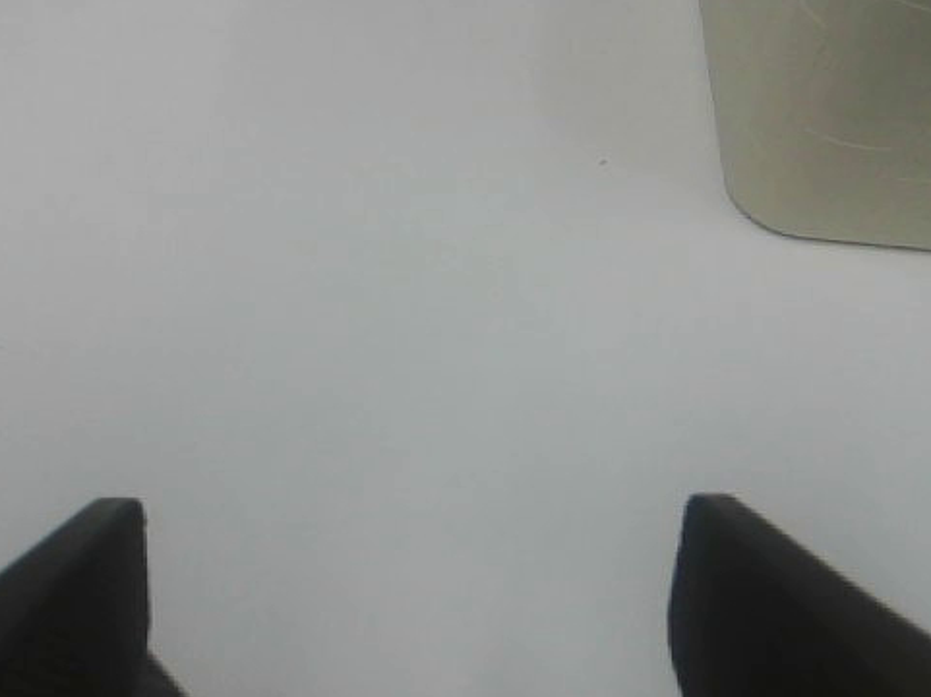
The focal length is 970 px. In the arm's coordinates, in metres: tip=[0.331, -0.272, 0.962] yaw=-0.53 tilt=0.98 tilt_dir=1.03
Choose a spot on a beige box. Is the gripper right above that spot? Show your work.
Beige box: pixel (875, 59)
Going straight down, the gripper lands: below the picture
Gap right in the picture ≈ 0.156 m
Gap up in the picture ≈ 0.204 m
Picture right, in the arm's axes = (cos(yaw), sin(yaw)) = (cos(-0.53), sin(-0.53)) = (0.863, -0.506)
Picture up, in the arm's axes = (-sin(yaw), cos(yaw)) = (0.506, 0.863)
Move = gap right * picture right + gap up * picture up = 0.156 * (0.863, -0.506) + 0.204 * (0.506, 0.863) = (0.238, 0.097) m
Target = tip + move = (0.331, -0.272) + (0.238, 0.097) = (0.569, -0.175) m
Distance to move = sqrt(0.238^2 + 0.097^2) = 0.257 m
Lined up (within 0.02 m)? 0.257 >= 0.02, so no
